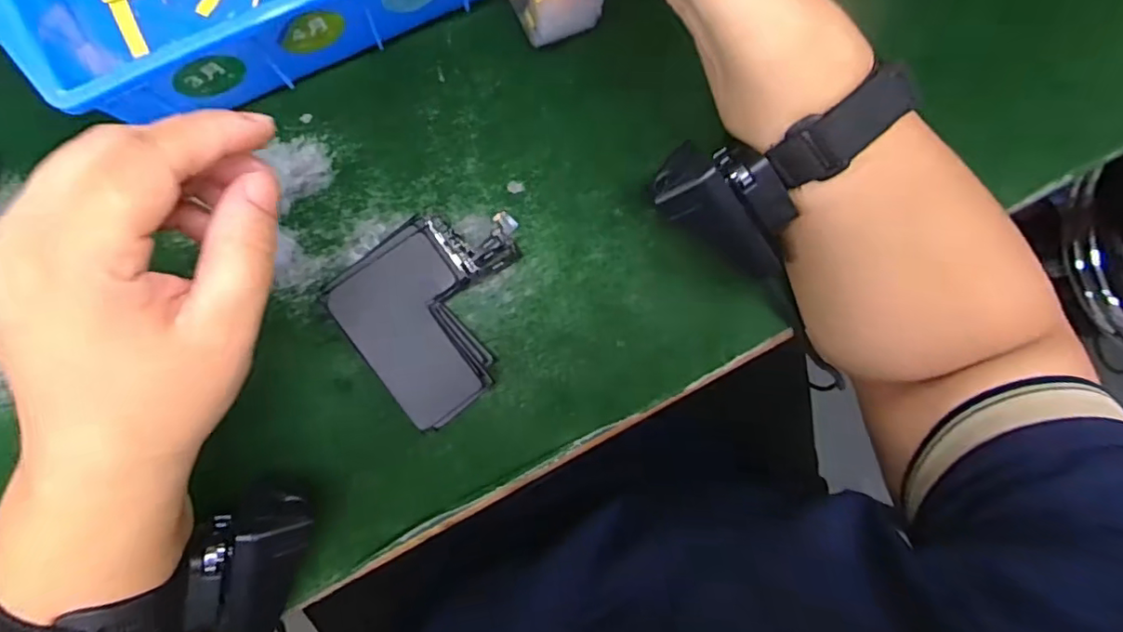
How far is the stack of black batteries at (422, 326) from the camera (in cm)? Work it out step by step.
Edge pixels: (356, 351), (518, 225)
Real size ~ 9.7 cm
Apparent size = sqrt((518 - 356)**2 + (351 - 225)**2) = 205 px
Focal length ~ 560 px
Depth = focal length * real size / apparent size = 560 * 9.7 / 205 = 26.5 cm
